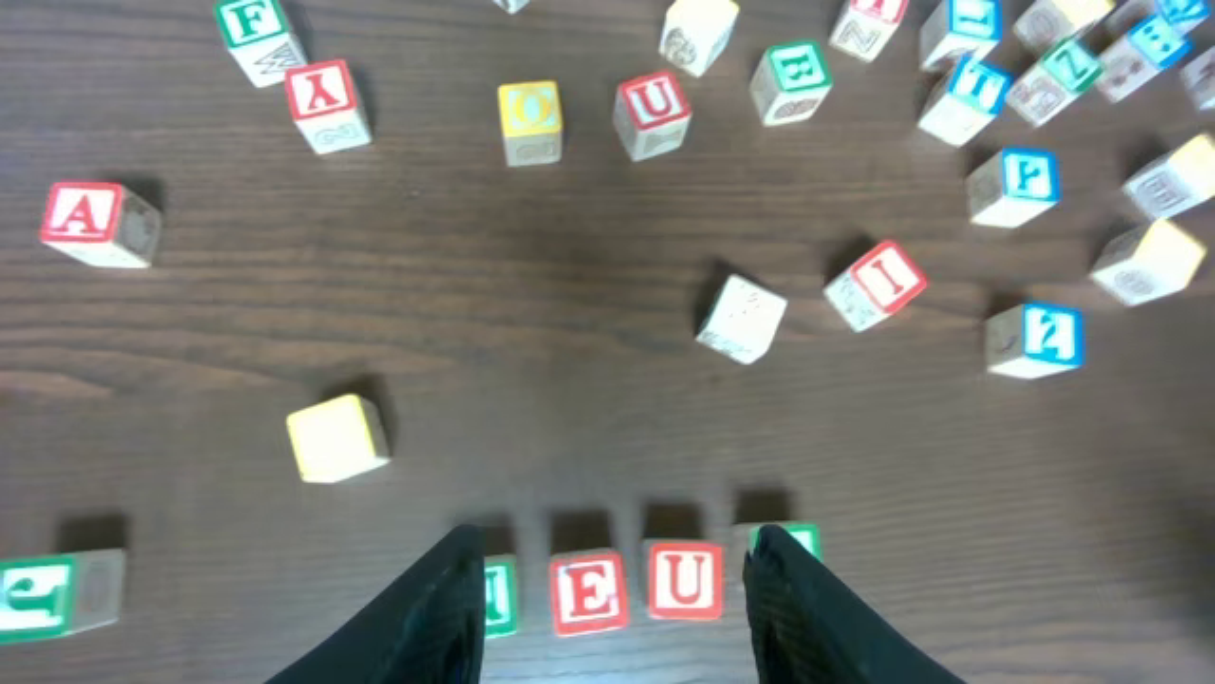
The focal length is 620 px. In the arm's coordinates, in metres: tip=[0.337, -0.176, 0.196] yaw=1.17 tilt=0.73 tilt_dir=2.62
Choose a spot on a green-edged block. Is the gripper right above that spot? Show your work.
Green-edged block: at (500, 567)
Spot straight below the gripper: (561, 528)
Error right in the image ≈ -0.026 m
Error up in the image ≈ -0.015 m
Image right, in the arm's axes = (cos(yaw), sin(yaw)) = (cos(1.17), sin(1.17)) = (0.390, 0.921)
Image up, in the arm's axes = (-sin(yaw), cos(yaw)) = (-0.921, 0.390)
Move = error right × image right + error up × image up = -0.026 × (0.390, 0.921) + (-0.015) × (-0.921, 0.390) = (0.004, -0.030) m
Goal = tip + move = (0.337, -0.176) + (0.004, -0.030) = (0.341, -0.206) m
Distance to move = √(0.004² + (-0.030)²) = 0.030 m
Lined up (within 0.02 m)? 0.030 ≥ 0.02, so no
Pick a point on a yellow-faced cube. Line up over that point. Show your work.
Yellow-faced cube: at (335, 430)
Spot straight below the gripper: (561, 528)
Error right in the image ≈ -0.100 m
Error up in the image ≈ 0.040 m
Image right, in the arm's axes = (cos(yaw), sin(yaw)) = (cos(1.17), sin(1.17)) = (0.390, 0.921)
Image up, in the arm's axes = (-sin(yaw), cos(yaw)) = (-0.921, 0.390)
Move = error right × image right + error up × image up = -0.100 × (0.390, 0.921) + 0.040 × (-0.921, 0.390) = (-0.076, -0.077) m
Goal = tip + move = (0.337, -0.176) + (-0.076, -0.077) = (0.261, -0.253) m
Distance to move = √((-0.076)² + (-0.077)²) = 0.108 m
Lined up already (within 0.02 m)? 0.108 ≥ 0.02, so no
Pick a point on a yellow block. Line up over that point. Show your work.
Yellow block: at (528, 103)
Spot straight below the gripper: (561, 528)
Error right in the image ≈ -0.024 m
Error up in the image ≈ 0.202 m
Image right, in the arm's axes = (cos(yaw), sin(yaw)) = (cos(1.17), sin(1.17)) = (0.390, 0.921)
Image up, in the arm's axes = (-sin(yaw), cos(yaw)) = (-0.921, 0.390)
Move = error right × image right + error up × image up = -0.024 × (0.390, 0.921) + 0.202 × (-0.921, 0.390) = (-0.195, 0.057) m
Goal = tip + move = (0.337, -0.176) + (-0.195, 0.057) = (0.142, -0.119) m
Distance to move = √((-0.195)² + 0.057²) = 0.203 m
Lined up already (within 0.02 m)? 0.203 ≥ 0.02, so no
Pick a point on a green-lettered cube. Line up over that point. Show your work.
Green-lettered cube: at (790, 82)
Spot straight below the gripper: (561, 528)
Error right in the image ≈ 0.114 m
Error up in the image ≈ 0.229 m
Image right, in the arm's axes = (cos(yaw), sin(yaw)) = (cos(1.17), sin(1.17)) = (0.390, 0.921)
Image up, in the arm's axes = (-sin(yaw), cos(yaw)) = (-0.921, 0.390)
Move = error right × image right + error up × image up = 0.114 × (0.390, 0.921) + 0.229 × (-0.921, 0.390) = (-0.166, 0.194) m
Goal = tip + move = (0.337, -0.176) + (-0.166, 0.194) = (0.171, 0.018) m
Distance to move = √((-0.166)² + 0.194²) = 0.255 m
Lined up already (within 0.02 m)? 0.255 ≥ 0.02, so no
